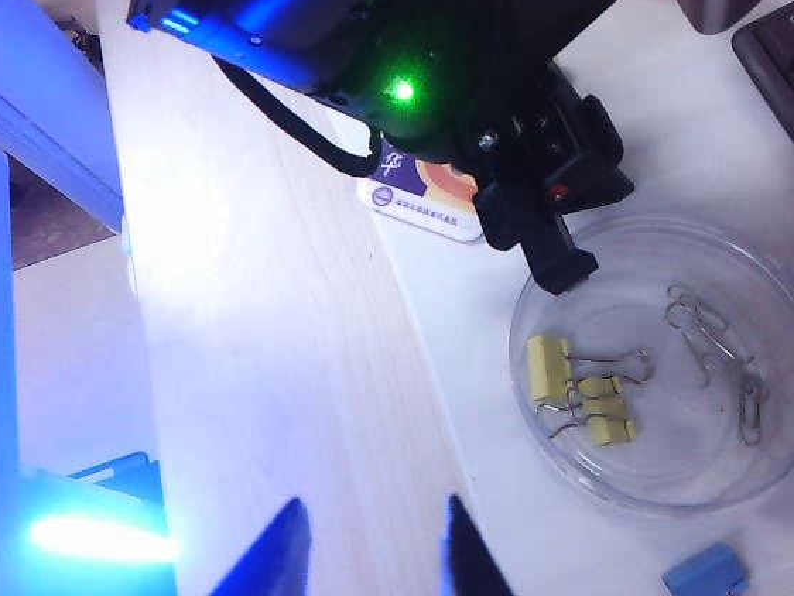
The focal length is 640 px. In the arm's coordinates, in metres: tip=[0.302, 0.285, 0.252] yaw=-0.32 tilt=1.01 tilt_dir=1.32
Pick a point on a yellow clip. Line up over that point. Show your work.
Yellow clip: at (547, 352)
Where the gripper would land: (465, 546)
Offset right in the image ≈ 0.035 m
Offset up in the image ≈ 0.073 m
Image right, in the arm's axes = (cos(yaw), sin(yaw)) = (cos(-0.32), sin(-0.32)) = (0.949, -0.315)
Image up, in the arm's axes = (-sin(yaw), cos(yaw)) = (0.315, 0.949)
Move = offset right * image right + offset up * image up = 0.035 * (0.949, -0.315) + 0.073 * (0.315, 0.949) = (0.056, 0.058) m
Goal = tip + move = (0.302, 0.285) + (0.056, 0.058) = (0.358, 0.343) m
Length of the move = sqrt(0.056^2 + 0.058^2) = 0.081 m
Already lined up (within 0.02 m)? 0.081 >= 0.02, so no
